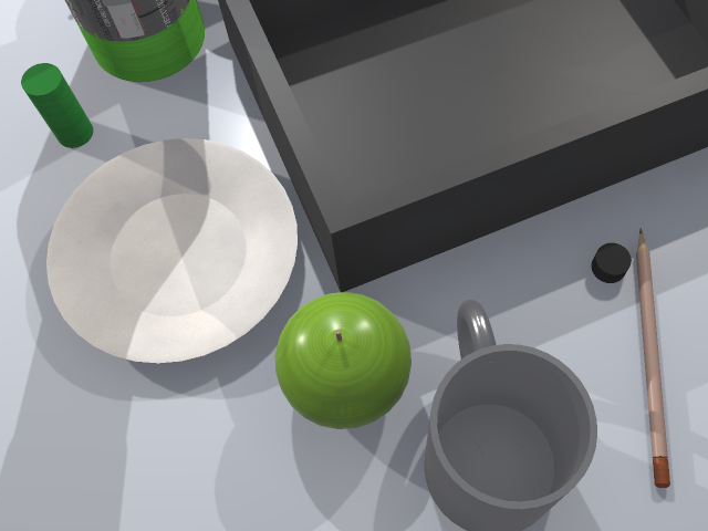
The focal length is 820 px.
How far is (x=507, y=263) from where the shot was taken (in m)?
0.476

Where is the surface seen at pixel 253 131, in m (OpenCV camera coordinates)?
(-0.063, -0.085, 0.524)

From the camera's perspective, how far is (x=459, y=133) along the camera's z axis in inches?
20.17

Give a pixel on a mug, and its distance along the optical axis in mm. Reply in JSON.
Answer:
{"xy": [506, 431], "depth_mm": 431}

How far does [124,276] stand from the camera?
1.578ft

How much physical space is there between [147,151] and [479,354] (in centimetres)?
25.4

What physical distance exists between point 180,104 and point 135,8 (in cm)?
7.0

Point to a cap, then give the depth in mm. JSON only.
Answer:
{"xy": [611, 262], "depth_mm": 460}

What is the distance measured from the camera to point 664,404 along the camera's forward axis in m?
0.437

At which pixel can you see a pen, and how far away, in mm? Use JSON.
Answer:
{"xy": [652, 366], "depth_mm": 438}

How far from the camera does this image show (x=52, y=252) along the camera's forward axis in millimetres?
476

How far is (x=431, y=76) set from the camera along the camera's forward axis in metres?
0.532

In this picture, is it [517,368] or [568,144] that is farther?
[568,144]

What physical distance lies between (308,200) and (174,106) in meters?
0.139

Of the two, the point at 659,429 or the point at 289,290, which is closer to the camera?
the point at 659,429

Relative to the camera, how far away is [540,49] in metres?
0.537

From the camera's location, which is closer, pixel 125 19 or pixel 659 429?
pixel 659 429

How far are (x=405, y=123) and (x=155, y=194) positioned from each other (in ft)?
0.524

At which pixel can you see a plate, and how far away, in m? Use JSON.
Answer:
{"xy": [172, 250], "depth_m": 0.486}

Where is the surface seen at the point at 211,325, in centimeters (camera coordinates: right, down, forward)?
(-7.8, 3.3, 45.7)

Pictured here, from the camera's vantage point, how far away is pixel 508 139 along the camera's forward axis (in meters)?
0.509
